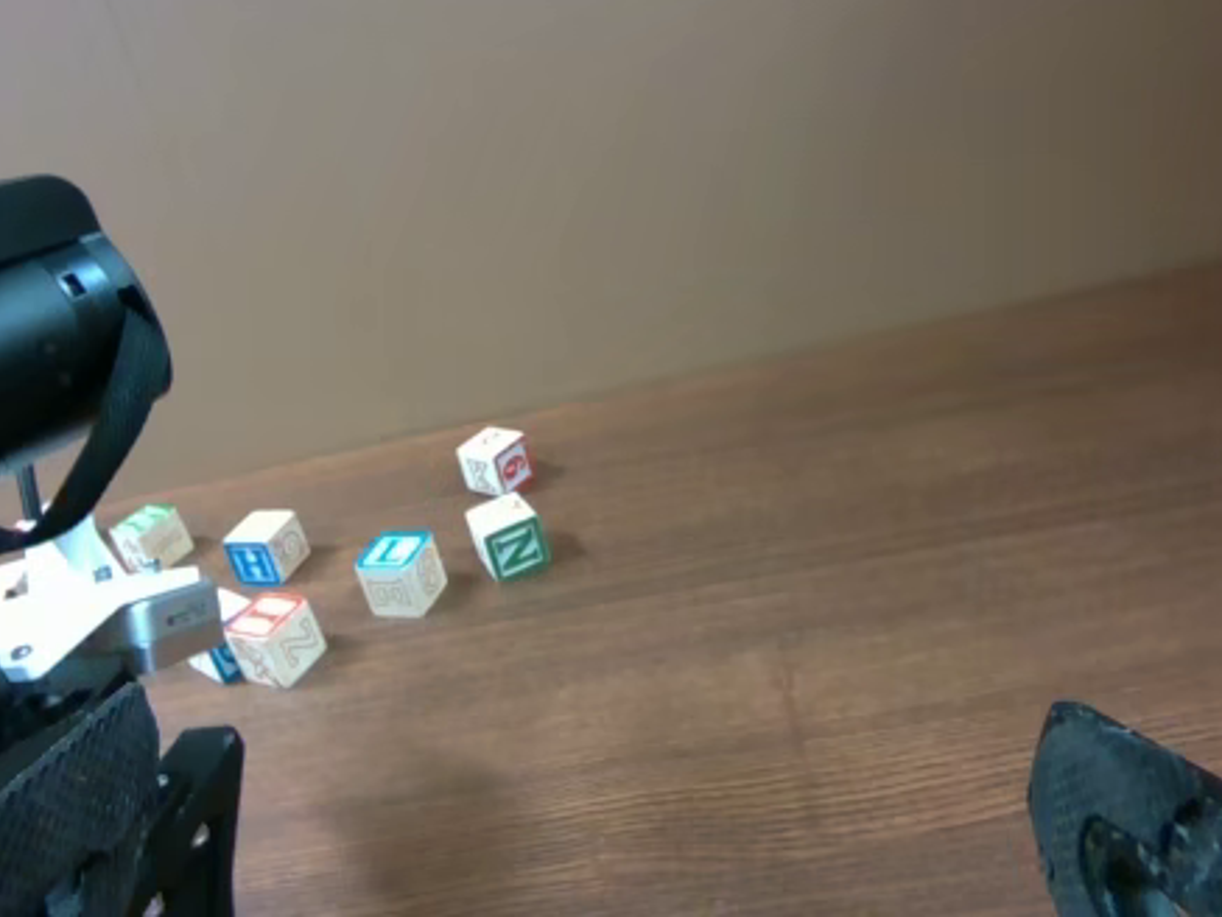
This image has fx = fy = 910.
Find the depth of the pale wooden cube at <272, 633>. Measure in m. About 0.409 metres.
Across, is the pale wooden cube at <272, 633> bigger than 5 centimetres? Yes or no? No.
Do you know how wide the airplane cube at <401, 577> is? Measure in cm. About 3.8 centimetres.
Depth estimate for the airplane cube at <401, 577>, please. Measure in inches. About 17.1 inches.
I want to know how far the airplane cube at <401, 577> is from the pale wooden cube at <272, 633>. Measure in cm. About 6.3 centimetres.
